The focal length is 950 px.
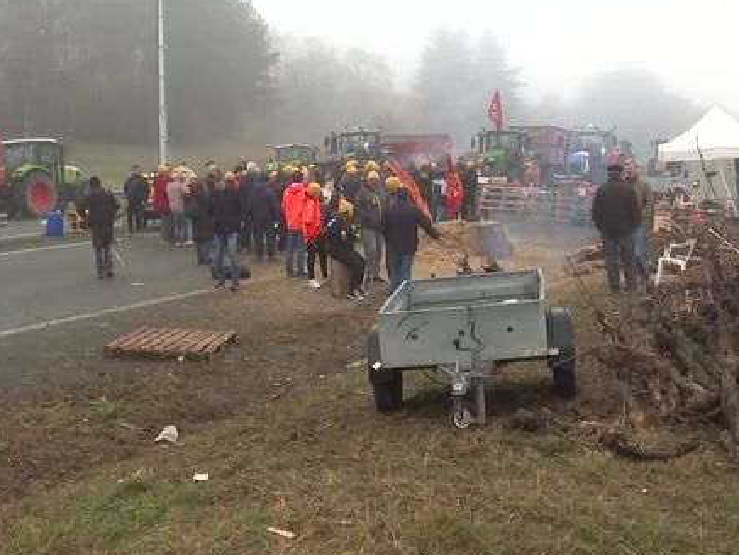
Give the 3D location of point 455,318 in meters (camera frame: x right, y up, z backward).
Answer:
(0.60, -0.28, -6.65)

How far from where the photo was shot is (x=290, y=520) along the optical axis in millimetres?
4873

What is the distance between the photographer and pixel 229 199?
14367mm

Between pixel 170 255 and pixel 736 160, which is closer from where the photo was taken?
pixel 170 255

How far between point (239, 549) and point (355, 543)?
552 millimetres

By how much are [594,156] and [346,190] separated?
24393 mm

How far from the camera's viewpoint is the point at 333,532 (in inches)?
185

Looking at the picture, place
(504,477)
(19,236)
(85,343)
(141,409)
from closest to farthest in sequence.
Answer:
(504,477)
(141,409)
(85,343)
(19,236)

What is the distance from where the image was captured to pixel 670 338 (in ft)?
22.4

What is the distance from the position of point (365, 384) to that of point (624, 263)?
5.33 meters

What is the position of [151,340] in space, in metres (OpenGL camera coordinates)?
(-2.35, -0.68, -10.36)

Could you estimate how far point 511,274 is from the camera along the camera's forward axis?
8540 millimetres

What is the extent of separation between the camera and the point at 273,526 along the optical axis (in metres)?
4.82

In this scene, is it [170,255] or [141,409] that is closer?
[141,409]

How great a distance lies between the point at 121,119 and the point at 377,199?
52.0m

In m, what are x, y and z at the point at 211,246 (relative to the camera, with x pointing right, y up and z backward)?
(-2.75, 0.53, -16.59)

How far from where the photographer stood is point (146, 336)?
1054 centimetres

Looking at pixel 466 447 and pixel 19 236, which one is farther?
pixel 19 236

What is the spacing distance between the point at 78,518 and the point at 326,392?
3.36 meters

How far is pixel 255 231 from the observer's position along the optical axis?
17459 mm

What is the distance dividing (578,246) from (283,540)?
15901 millimetres

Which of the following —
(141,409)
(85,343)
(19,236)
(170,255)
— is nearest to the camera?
(141,409)

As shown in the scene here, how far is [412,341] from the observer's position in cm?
672
